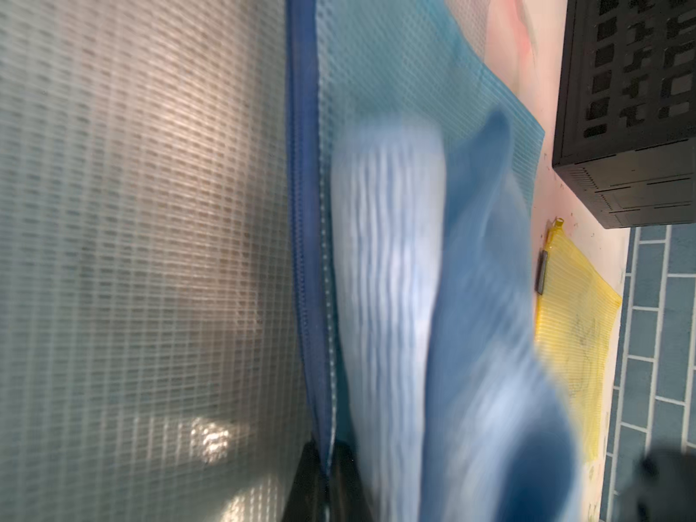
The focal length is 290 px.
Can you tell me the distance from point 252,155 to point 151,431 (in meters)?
0.075

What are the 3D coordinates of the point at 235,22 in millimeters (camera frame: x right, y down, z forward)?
(-31, -61, 80)

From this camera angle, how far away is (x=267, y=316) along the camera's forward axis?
0.302 ft

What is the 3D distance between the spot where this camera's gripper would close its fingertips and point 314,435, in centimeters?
0.9

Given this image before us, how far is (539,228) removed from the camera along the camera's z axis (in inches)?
10.26

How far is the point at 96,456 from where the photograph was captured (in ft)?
0.204

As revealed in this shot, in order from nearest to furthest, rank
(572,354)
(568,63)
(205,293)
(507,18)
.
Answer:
(205,293), (507,18), (568,63), (572,354)

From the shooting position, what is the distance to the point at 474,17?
16.8 cm

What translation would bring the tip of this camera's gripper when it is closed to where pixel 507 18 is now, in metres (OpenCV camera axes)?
(0.109, -0.200, 0.110)

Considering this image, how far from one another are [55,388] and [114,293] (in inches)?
0.86

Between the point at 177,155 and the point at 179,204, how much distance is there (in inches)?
0.45

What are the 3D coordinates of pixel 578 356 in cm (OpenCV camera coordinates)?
(27.0, 10.6, 36.5)

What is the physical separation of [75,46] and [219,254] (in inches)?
1.99

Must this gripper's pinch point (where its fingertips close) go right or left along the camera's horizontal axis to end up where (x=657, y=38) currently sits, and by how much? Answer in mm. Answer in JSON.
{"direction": "right", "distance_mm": 236}

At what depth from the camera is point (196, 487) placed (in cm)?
7.8

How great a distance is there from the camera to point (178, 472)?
2.94 inches

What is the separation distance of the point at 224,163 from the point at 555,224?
30.6 cm

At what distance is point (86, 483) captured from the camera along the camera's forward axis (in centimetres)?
6.1

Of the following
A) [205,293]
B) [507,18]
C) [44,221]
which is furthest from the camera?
[507,18]

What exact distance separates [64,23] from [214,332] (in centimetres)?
7.2

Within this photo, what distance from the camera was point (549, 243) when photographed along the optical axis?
27.2cm

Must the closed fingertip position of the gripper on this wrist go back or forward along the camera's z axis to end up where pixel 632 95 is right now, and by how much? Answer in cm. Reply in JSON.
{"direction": "forward", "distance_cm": 15.7}

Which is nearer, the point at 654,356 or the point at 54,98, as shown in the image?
the point at 54,98

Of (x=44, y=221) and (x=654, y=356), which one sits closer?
(x=44, y=221)

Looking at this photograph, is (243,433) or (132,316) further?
(243,433)

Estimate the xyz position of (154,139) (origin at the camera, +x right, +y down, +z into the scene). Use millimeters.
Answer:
(-47, -28, 69)

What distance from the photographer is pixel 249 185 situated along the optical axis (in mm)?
85
